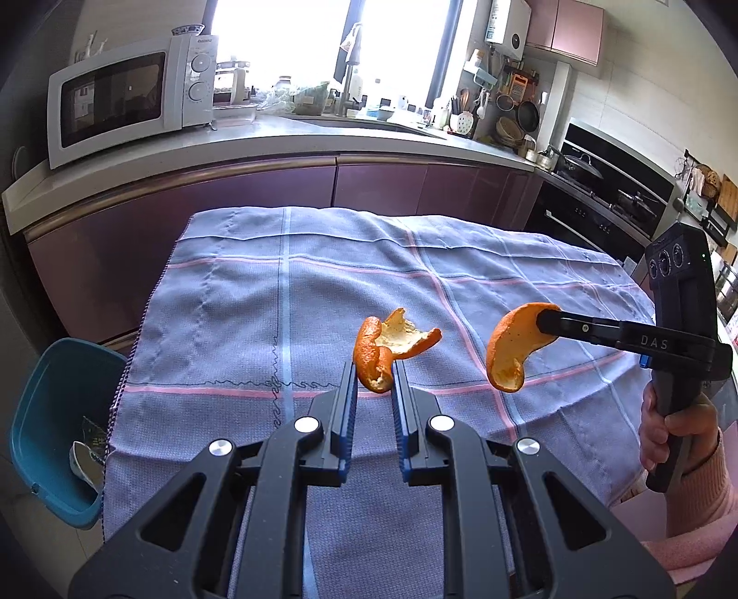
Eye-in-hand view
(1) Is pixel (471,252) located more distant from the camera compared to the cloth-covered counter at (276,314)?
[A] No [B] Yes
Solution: [B]
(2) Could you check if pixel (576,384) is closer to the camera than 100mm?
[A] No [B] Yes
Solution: [A]
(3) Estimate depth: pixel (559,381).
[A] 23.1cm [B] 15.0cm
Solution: [A]
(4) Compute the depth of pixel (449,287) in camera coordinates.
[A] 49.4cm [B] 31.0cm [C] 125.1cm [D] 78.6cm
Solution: [B]
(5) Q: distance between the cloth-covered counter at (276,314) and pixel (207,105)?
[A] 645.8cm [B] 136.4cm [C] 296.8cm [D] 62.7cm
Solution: [D]
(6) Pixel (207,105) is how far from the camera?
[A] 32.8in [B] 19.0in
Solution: [B]
